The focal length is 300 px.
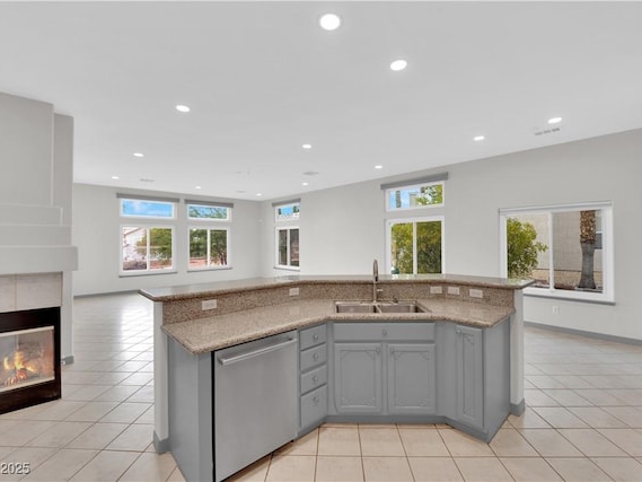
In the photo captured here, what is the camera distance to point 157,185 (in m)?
7.47

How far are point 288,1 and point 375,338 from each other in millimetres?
2313

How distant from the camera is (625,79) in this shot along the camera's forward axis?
266 centimetres

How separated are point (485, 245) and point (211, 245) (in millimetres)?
7733

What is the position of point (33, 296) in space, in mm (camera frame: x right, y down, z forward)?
(-2658, 512, 2860)

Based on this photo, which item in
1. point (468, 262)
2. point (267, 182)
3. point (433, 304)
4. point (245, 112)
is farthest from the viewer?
point (267, 182)

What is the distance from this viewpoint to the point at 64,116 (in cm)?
345

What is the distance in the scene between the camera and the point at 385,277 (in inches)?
125

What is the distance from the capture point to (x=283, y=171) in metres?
6.10

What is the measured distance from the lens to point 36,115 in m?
3.09

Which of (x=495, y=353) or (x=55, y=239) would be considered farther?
(x=55, y=239)

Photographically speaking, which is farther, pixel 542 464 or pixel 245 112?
pixel 245 112

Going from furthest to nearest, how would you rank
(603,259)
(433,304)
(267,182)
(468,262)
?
(267,182) > (468,262) > (603,259) > (433,304)

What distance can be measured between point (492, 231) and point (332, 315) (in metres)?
4.21

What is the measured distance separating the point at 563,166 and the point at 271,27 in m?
4.70

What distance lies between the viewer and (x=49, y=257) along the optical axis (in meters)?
2.86

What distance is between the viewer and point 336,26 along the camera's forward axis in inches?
79.3

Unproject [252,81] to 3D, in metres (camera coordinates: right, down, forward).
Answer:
(-0.61, -1.43, 2.73)

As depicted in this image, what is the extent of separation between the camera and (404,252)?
6775 mm

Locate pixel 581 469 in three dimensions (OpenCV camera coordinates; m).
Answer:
(1.64, 1.43, 1.87)

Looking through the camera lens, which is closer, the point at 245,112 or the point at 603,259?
the point at 245,112

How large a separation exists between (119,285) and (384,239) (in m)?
6.89

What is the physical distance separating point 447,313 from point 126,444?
2553 millimetres
